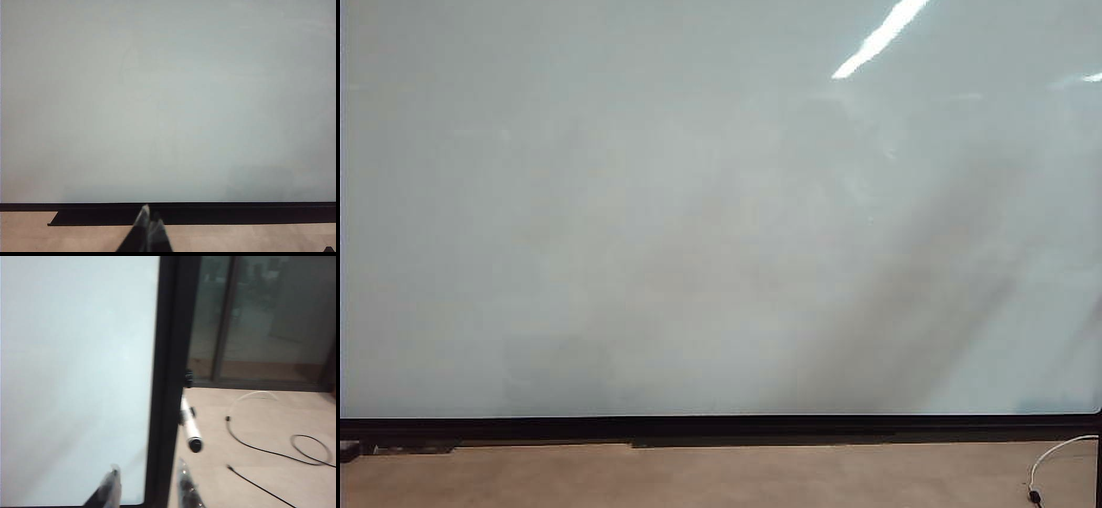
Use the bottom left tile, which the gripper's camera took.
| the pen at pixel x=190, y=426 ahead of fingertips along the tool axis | 137mm |
